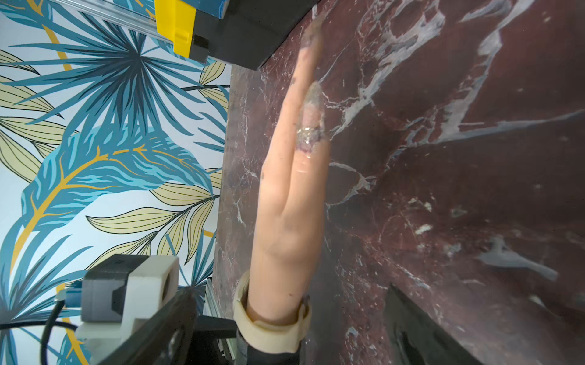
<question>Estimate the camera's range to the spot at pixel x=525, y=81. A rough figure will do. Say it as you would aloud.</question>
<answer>ninety-eight millimetres</answer>
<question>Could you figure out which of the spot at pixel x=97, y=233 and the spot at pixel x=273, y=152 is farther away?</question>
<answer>the spot at pixel x=97, y=233</answer>
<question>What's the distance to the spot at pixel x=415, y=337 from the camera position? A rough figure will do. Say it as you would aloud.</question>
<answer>seventy-two millimetres</answer>
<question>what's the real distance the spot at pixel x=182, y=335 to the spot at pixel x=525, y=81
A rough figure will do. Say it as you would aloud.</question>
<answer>one hundred eighty-nine millimetres</answer>
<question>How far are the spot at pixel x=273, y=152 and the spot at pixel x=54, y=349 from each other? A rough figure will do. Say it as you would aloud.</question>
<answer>eight hundred nineteen millimetres</answer>
